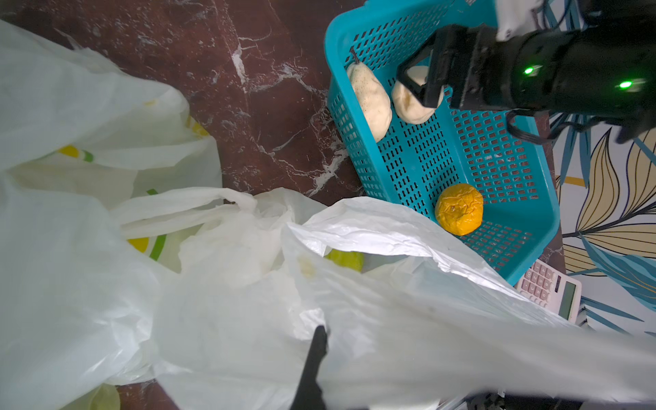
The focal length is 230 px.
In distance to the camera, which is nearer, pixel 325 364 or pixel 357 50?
pixel 325 364

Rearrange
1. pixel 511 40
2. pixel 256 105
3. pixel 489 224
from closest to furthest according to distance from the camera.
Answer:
pixel 511 40 → pixel 256 105 → pixel 489 224

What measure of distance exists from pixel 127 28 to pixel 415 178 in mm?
402

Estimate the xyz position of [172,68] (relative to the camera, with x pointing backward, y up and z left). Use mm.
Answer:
(-255, 141, 173)

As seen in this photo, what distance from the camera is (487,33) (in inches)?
7.98

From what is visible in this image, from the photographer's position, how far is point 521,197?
0.37 meters

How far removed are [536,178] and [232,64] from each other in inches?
17.68

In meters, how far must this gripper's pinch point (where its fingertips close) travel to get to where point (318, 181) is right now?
0.24

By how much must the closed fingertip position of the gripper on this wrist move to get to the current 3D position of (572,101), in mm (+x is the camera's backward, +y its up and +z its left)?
(-78, 123, -185)

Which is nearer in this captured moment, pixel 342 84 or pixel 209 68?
pixel 342 84

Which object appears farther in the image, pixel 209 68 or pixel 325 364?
pixel 209 68

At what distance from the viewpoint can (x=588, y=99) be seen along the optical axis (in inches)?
6.50

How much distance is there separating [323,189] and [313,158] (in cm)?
4.3

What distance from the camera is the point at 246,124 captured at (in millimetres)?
284

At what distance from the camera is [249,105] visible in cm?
28.5

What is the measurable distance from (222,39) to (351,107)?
186 millimetres

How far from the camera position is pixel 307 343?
14.4cm

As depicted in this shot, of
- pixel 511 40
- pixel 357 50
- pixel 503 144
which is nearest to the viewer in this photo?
pixel 511 40

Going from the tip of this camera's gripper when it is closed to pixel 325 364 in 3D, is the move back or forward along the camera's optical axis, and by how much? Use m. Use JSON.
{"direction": "back", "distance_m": 0.023}

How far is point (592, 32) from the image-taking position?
0.529 ft

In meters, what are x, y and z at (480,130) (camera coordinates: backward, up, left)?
(-0.372, 0.111, -0.247)

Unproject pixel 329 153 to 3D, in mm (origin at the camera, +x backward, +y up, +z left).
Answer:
(-324, 66, -4)

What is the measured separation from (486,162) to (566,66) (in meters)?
0.23

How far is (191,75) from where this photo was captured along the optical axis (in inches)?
10.33

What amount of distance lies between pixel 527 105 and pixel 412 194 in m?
0.19

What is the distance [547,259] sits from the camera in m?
0.51

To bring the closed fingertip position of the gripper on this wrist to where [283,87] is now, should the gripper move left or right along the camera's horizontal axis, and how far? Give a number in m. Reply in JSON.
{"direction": "left", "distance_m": 0.058}
